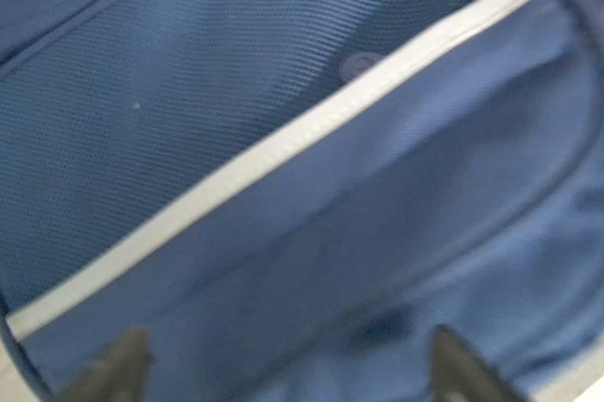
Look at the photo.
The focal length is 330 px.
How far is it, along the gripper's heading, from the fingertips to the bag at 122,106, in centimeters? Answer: 7.5 centimeters
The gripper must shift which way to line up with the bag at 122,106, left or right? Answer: Left
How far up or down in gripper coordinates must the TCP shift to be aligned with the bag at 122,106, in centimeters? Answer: 4.4 centimeters up
